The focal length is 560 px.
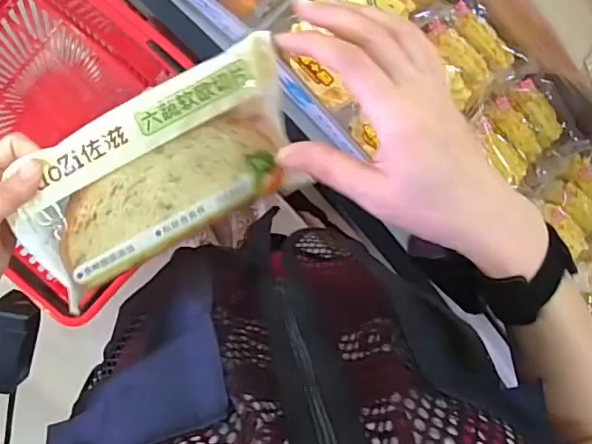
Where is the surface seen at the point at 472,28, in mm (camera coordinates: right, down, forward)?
(184, -187, 511)

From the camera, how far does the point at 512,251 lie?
0.907 feet

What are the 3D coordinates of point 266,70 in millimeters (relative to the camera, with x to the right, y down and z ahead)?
(-16, -96, 347)

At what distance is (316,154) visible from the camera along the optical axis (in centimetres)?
28.7

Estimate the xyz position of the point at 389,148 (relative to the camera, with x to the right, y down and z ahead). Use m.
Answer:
(0.047, -0.036, 0.273)

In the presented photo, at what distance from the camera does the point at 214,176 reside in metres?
0.34

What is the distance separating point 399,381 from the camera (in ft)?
0.79

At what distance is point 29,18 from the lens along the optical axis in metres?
0.77

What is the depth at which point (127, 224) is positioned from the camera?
12.79 inches

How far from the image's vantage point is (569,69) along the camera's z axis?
0.44m

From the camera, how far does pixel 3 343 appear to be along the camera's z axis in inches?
12.40

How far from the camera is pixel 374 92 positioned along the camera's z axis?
26.5 cm
